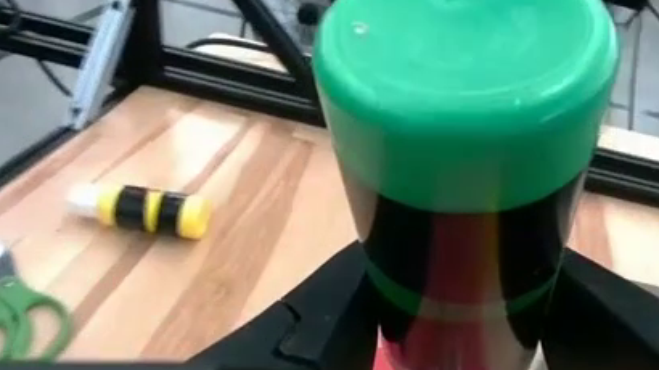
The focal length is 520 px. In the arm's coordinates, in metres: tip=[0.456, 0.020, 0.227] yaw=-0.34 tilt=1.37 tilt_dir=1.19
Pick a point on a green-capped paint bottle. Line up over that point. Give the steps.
Green-capped paint bottle: at (460, 119)
Going straight down, the gripper lands: below the picture
Gap right in the picture: about -0.014 m
Gap up in the picture: about -0.036 m (as if seen from straight overhead; perspective puts the point's pixel above the landing spot)
Picture right, in the arm's axes = (cos(yaw), sin(yaw)) = (cos(-0.34), sin(-0.34)) = (0.943, -0.333)
Picture up, in the arm's axes = (-sin(yaw), cos(yaw)) = (0.333, 0.943)
Move = gap right * picture right + gap up * picture up = -0.014 * (0.943, -0.333) + (-0.036) * (0.333, 0.943) = (-0.025, -0.029) m
Goal = tip + move = (0.456, 0.020) + (-0.025, -0.029) = (0.431, -0.009) m
Distance to move = sqrt((-0.025)^2 + (-0.029)^2) = 0.038 m
Lined up before moving (within 0.02 m)? 0.038 >= 0.02, so no
